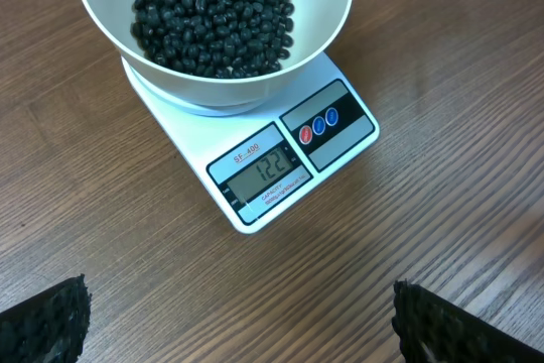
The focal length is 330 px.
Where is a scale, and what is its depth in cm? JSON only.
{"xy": [264, 147], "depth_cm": 25.7}
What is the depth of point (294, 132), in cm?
26.4
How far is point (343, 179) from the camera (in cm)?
28.2
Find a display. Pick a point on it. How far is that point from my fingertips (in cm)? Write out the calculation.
Where the fingertips would meet: at (246, 298), depth ≈ 9.5 cm
Display: at (273, 165), depth ≈ 25.7 cm
Forward = object depth − fingertip depth = 25.7 − 9.5 = 16.2 cm
Right of the fingertips ≈ 2.0 cm
Down from the fingertips ≈ -4.7 cm
Total distance = √(forward² + right² + down²) = √(16.2² + 2.0² + (-4.7)²) = 17.0 cm
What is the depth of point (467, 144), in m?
0.304
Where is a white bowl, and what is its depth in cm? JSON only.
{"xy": [320, 15], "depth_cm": 22.9}
